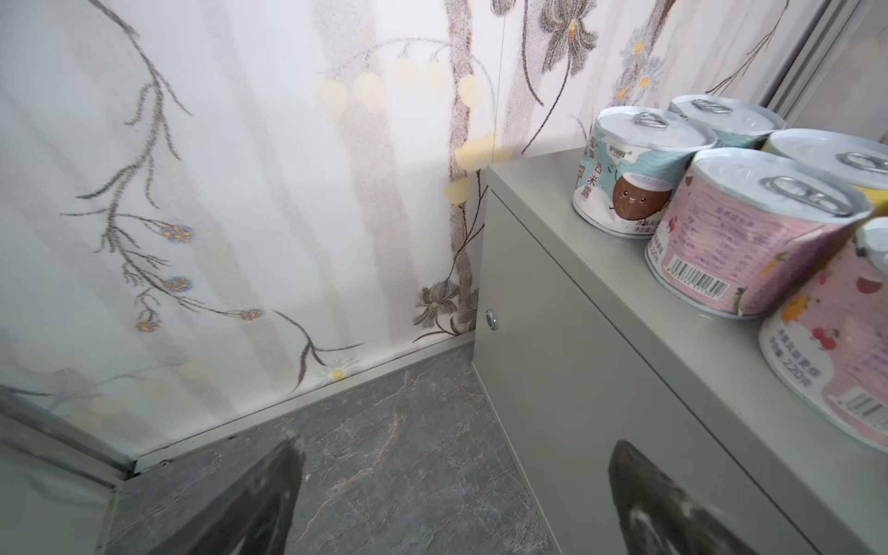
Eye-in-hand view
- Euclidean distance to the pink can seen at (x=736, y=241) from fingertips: 170 mm
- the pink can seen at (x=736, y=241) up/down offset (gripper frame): up 31 mm
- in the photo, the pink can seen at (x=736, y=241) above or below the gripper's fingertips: above
